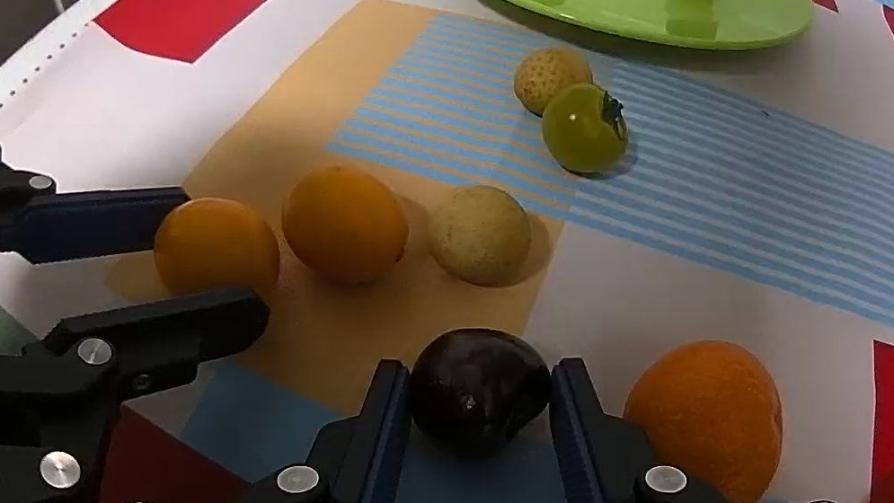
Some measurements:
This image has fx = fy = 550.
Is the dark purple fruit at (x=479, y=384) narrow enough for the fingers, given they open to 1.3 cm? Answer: No
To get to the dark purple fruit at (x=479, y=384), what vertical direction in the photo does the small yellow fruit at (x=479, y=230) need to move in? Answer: Down
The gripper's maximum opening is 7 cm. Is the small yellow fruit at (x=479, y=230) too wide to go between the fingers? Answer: No
